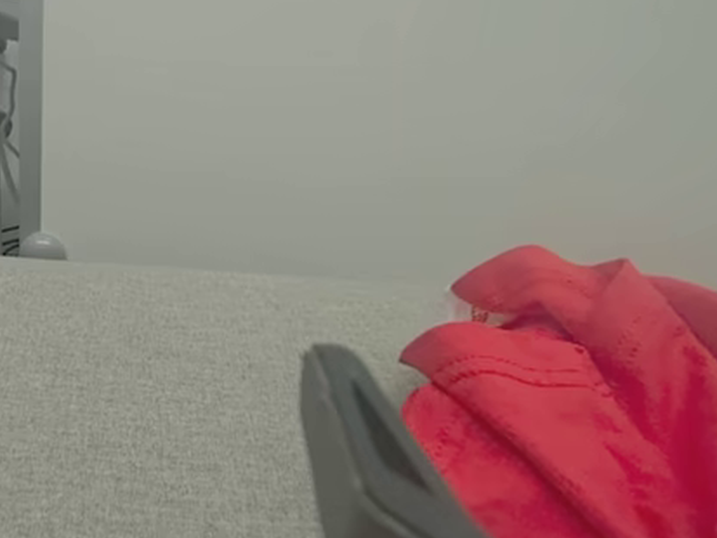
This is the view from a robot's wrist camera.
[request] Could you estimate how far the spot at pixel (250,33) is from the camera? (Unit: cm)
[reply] 61.0
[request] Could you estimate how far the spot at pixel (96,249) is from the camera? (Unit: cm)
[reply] 67.7
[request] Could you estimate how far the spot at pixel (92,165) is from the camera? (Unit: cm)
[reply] 63.9
